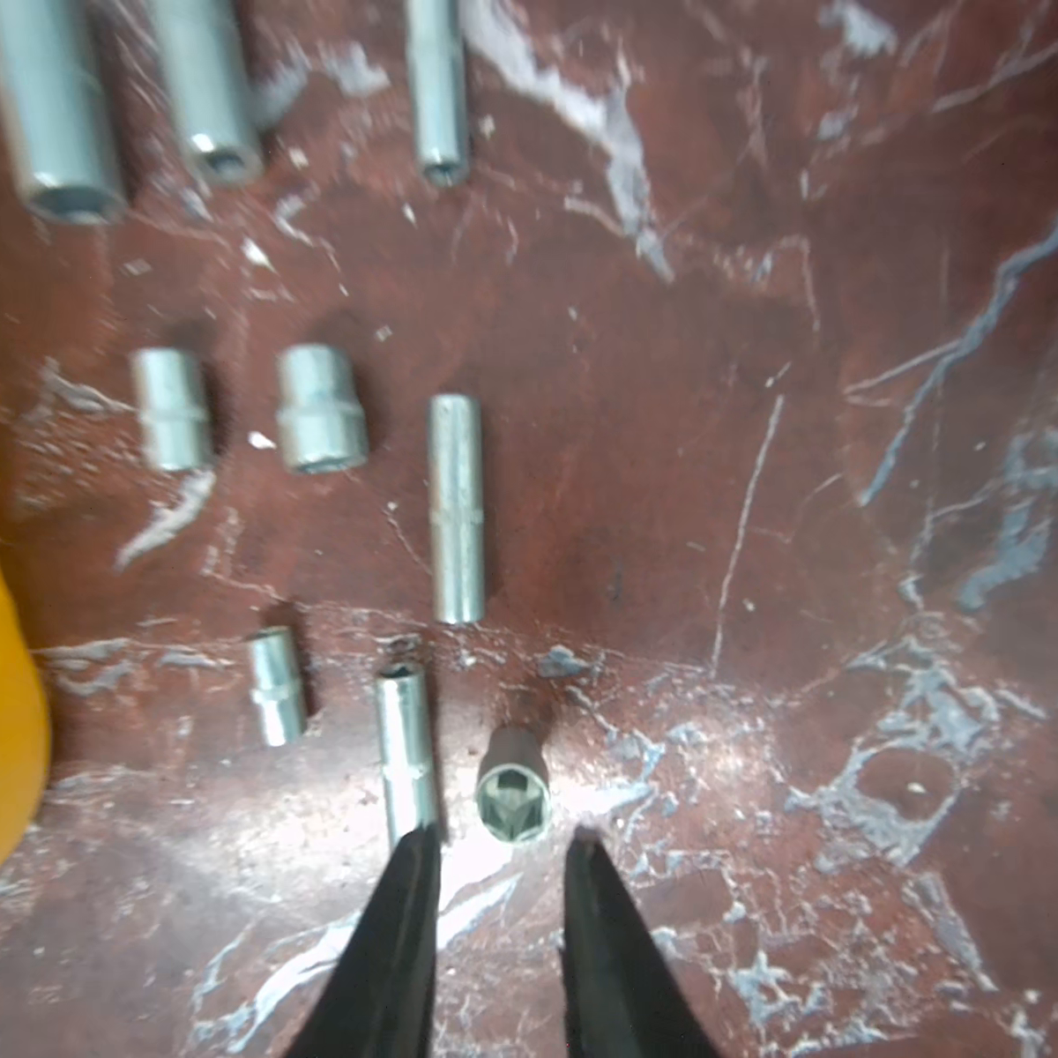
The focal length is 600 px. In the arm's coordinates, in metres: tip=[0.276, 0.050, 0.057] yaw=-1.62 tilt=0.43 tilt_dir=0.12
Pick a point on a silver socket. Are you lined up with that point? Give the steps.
Silver socket: at (42, 63)
Going straight down, the gripper lands at: (512, 757)
Gap right in the picture: about -0.098 m
Gap up in the picture: about 0.135 m
Picture right, in the arm's axes = (cos(yaw), sin(yaw)) = (cos(-1.62), sin(-1.62)) = (-0.049, -0.999)
Picture up, in the arm's axes = (-sin(yaw), cos(yaw)) = (0.999, -0.049)
Move = gap right * picture right + gap up * picture up = -0.098 * (-0.049, -0.999) + 0.135 * (0.999, -0.049) = (0.140, 0.091) m
New position = tip + move = (0.276, 0.050) + (0.140, 0.091) = (0.416, 0.141) m
Length of the move = sqrt(0.140^2 + 0.091^2) = 0.167 m
Lined up (within 0.02 m)? 0.167 >= 0.02, so no
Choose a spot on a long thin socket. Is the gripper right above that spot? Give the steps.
Long thin socket: at (453, 413)
Going straight down, the gripper lands at: (512, 757)
Gap right in the picture: about -0.012 m
Gap up in the picture: about 0.070 m
Picture right, in the arm's axes = (cos(yaw), sin(yaw)) = (cos(-1.62), sin(-1.62)) = (-0.049, -0.999)
Picture up, in the arm's axes = (-sin(yaw), cos(yaw)) = (0.999, -0.049)
Move = gap right * picture right + gap up * picture up = -0.012 * (-0.049, -0.999) + 0.070 * (0.999, -0.049) = (0.071, 0.009) m
New position = tip + move = (0.276, 0.050) + (0.071, 0.009) = (0.347, 0.059) m
Length of the move = sqrt(0.071^2 + 0.009^2) = 0.072 m
Lined up (within 0.02 m)? 0.072 >= 0.02, so no
